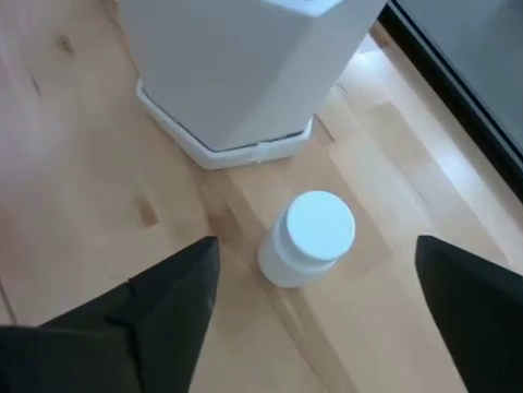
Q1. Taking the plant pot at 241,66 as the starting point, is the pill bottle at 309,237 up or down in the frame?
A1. down

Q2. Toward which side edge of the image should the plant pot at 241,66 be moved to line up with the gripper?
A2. right

